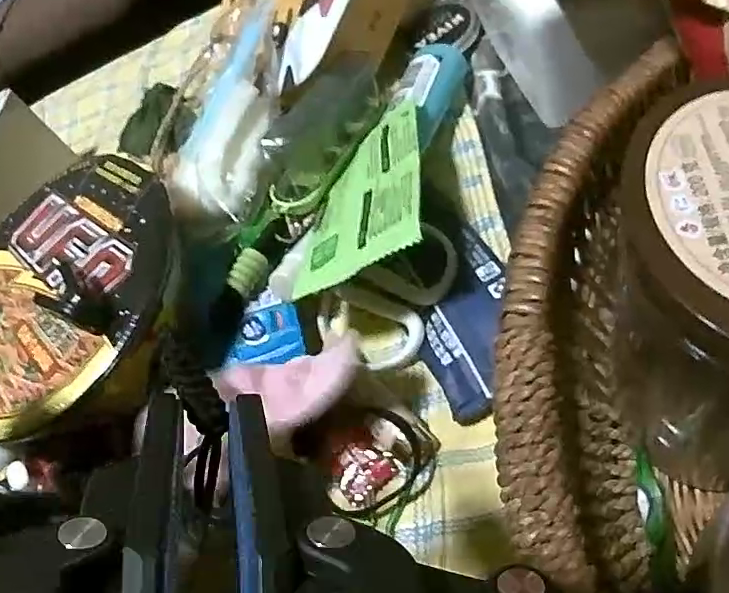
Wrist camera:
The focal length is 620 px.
Q1. Between the bench at column 105, row 82 and the point at column 34, row 23, how far is it?
Options: 177 mm | 95 mm | 330 mm | 614 mm
A1. 614 mm

Q2. Between the point at column 166, row 138 and the point at column 166, row 17, how far is it?
Options: 825 mm | 451 mm
A2. 825 mm

Q3. Between the point at column 704, row 378 and the point at column 192, row 144, how far is it?
Options: 192 mm | 275 mm
A3. 275 mm

Q4. Between the point at column 562, row 26 and the point at column 645, row 583, how far is it?
Options: 398 mm | 218 mm | 727 mm
A4. 218 mm

Q5. Find the distance between the bench at column 105, row 82 and the camera.
Options: 562 mm | 389 mm
A5. 562 mm

